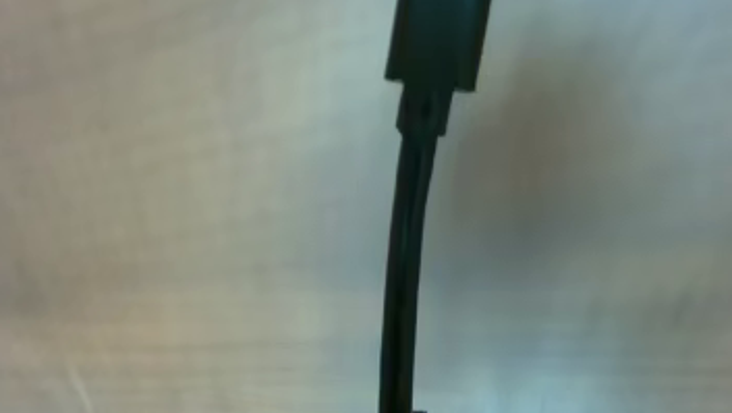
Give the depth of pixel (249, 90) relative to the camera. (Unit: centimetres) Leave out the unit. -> 20
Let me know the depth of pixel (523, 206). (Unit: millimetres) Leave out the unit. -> 187
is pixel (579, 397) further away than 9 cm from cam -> yes
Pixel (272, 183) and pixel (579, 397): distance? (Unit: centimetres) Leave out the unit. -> 11
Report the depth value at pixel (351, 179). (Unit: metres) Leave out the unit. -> 0.20
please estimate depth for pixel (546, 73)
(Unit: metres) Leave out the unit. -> 0.18
